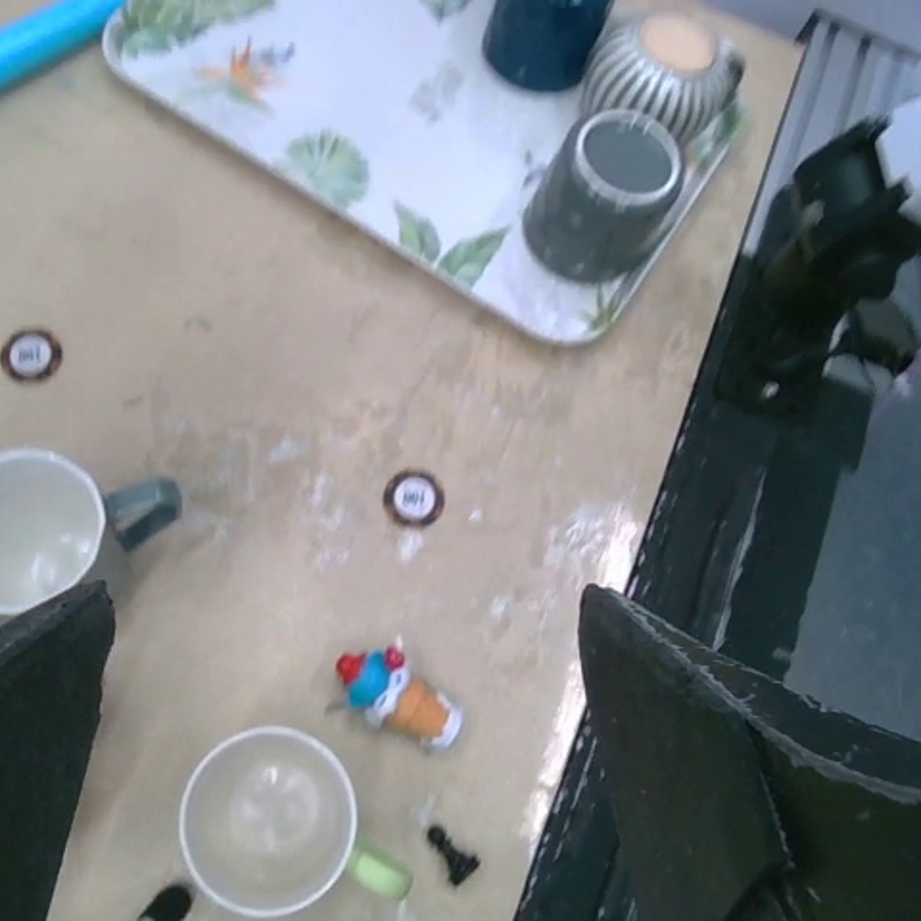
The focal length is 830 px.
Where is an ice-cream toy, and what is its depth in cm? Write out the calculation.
Pixel: (401, 705)
Opposite edges: (351, 654), (444, 748)
Apparent size = √((444 − 351)² + (748 − 654)²) = 132 px
True size ≈ 7.5 cm
Distance from the camera = focal length × true size / apparent size = 830 × 7.5 / 132 = 47.2 cm
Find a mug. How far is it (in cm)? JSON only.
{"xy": [33, 536], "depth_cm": 41.6}
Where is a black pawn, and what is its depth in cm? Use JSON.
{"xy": [463, 862], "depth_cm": 45.4}
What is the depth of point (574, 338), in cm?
57.8
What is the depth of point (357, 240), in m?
0.60
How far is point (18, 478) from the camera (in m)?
0.41
